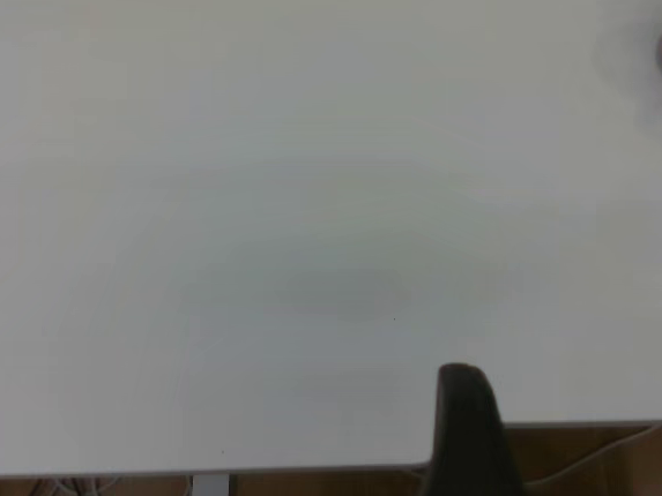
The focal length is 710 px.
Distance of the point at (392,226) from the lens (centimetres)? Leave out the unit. 51.9
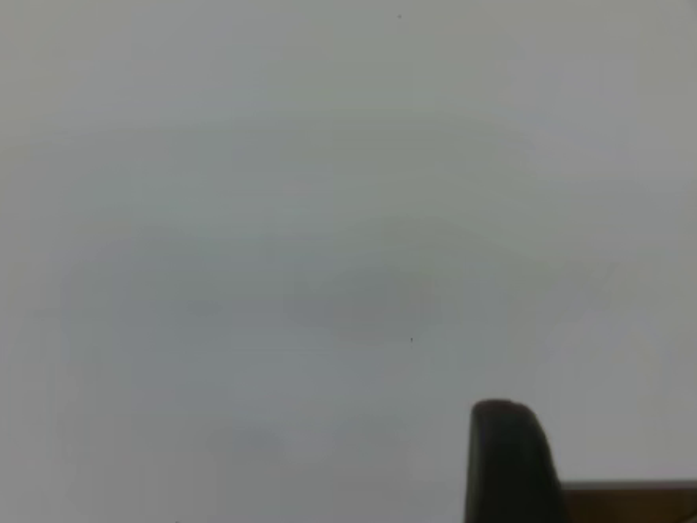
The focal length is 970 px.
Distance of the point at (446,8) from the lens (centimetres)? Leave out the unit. 57.1
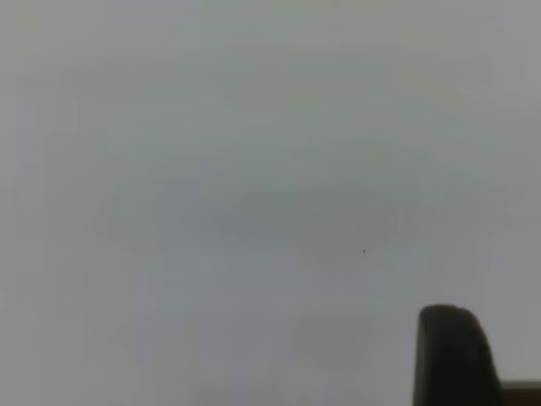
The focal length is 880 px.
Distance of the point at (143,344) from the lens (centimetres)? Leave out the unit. 47.9
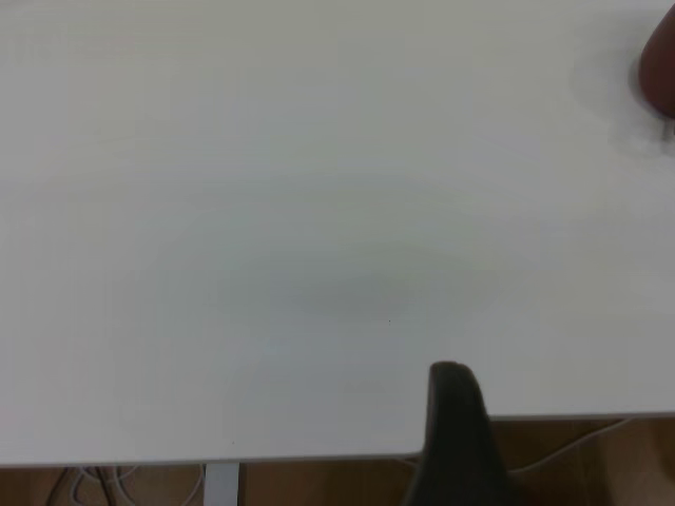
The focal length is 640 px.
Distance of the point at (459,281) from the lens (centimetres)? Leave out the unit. 50.4
